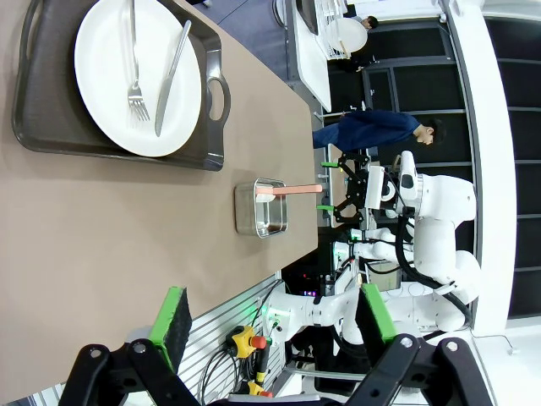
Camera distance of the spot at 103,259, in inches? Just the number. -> 13.5
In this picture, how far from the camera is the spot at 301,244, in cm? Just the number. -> 105.1
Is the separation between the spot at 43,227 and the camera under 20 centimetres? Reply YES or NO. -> NO
